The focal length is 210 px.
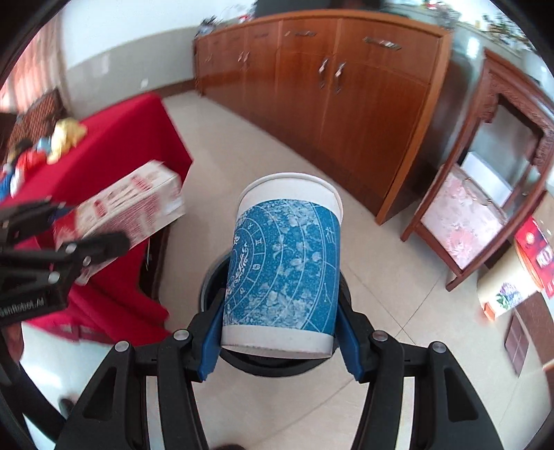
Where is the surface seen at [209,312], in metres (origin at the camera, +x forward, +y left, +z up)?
(0.093, 0.033, -0.035)

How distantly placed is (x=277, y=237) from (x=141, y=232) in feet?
0.37

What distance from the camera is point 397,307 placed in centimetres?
56.5

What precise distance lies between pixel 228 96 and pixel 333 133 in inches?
45.11

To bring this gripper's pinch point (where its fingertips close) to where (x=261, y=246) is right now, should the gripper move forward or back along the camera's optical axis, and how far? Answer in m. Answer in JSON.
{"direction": "back", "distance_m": 0.036}

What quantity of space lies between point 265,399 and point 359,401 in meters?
0.24

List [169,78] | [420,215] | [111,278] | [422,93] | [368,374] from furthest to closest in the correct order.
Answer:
1. [169,78]
2. [420,215]
3. [422,93]
4. [111,278]
5. [368,374]

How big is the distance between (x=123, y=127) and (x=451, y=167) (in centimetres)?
84.6

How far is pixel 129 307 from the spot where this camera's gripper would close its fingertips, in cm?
29.2

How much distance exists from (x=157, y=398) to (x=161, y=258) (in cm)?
39.7

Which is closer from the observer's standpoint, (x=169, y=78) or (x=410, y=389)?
(x=410, y=389)

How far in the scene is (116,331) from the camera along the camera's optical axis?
25.7 cm

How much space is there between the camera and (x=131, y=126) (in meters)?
0.33

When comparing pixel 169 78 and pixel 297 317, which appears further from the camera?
pixel 169 78

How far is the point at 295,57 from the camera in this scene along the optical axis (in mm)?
697

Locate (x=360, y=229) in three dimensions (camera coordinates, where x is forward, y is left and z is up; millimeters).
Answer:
(754, -308, 35)

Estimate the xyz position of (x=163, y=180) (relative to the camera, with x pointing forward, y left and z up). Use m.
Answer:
(0.136, 0.084, 0.043)

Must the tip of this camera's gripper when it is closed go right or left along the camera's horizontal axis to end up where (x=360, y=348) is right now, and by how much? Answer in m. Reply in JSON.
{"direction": "right", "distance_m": 0.030}

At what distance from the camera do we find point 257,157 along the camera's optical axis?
1025 mm

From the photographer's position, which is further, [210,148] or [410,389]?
[210,148]

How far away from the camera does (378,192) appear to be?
728 millimetres

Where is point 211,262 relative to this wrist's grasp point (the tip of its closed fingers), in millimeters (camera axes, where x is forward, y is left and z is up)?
(507, 210, -38)

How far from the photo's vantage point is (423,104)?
16.23 inches

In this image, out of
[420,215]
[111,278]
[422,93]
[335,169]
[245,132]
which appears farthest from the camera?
[245,132]

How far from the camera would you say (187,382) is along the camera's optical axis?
55 mm

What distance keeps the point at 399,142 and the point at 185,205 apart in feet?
2.68

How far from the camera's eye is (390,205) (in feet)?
2.27
